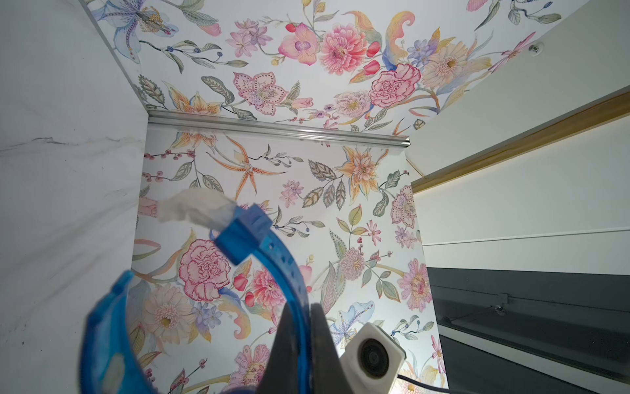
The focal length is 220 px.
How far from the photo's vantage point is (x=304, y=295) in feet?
0.237

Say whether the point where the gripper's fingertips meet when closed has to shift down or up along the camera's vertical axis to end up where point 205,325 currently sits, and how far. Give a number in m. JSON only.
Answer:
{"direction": "down", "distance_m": 0.281}

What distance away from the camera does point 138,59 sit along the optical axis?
50.2 cm

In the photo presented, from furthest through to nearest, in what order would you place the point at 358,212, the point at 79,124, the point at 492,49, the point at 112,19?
the point at 358,212 → the point at 492,49 → the point at 112,19 → the point at 79,124

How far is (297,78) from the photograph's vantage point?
60.1 cm

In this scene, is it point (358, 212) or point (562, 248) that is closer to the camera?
point (358, 212)

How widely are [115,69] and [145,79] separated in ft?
0.451

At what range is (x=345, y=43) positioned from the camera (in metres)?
0.517

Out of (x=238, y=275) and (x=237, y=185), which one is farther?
(x=237, y=185)

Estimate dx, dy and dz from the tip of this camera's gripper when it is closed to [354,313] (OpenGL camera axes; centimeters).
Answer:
(13.8, -32.0, -62.9)

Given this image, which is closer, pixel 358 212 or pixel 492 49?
pixel 492 49

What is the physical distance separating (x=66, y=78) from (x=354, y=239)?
761 mm

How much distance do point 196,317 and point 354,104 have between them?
742mm

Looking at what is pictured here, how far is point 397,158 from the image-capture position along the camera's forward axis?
3.139 ft

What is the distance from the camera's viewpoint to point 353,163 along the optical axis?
2.883ft

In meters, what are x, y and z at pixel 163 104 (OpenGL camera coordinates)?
(-0.433, 0.240, -0.643)

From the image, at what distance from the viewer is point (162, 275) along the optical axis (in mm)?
583

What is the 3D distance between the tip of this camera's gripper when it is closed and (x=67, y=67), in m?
0.457

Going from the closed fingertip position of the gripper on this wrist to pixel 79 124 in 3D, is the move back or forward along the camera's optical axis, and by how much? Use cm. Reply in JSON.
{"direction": "forward", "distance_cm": 24.1}

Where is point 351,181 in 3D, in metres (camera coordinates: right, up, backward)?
(0.152, 0.041, -0.854)

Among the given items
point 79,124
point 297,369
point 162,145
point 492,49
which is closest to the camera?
point 297,369

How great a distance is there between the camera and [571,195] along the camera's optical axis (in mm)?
1235

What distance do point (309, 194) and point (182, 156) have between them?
0.415 m

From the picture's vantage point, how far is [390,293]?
784 mm

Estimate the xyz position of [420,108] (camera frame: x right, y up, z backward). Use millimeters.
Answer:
(379, 272, -768)

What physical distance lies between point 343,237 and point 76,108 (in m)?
0.701

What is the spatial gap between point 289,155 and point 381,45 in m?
0.418
